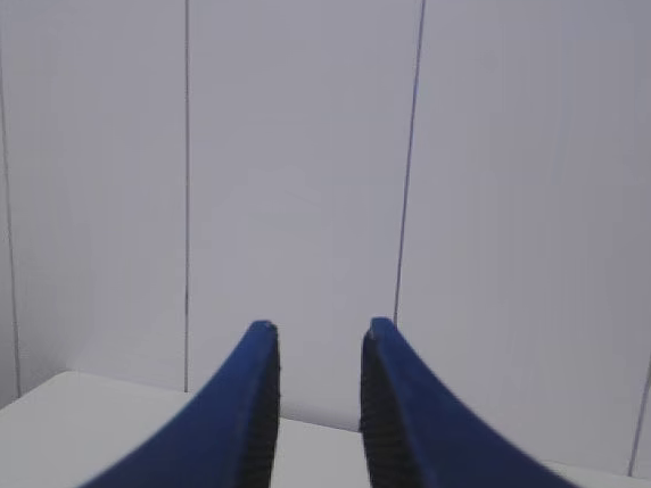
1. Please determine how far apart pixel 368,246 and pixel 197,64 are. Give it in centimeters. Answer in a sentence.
Going straight from pixel 368,246 to pixel 197,64 covers 40.7 cm.
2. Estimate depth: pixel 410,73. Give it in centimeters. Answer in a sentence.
The z-distance from the camera to pixel 410,73 is 81.8 cm.
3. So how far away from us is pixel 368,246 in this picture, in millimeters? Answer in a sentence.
Looking through the camera, pixel 368,246 is about 923 mm away.
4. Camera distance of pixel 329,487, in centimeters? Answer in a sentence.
Pixel 329,487 has a depth from the camera of 88.6 cm.
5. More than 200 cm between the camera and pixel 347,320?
No
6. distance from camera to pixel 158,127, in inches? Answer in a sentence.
Pixel 158,127 sits 37.5 in from the camera.
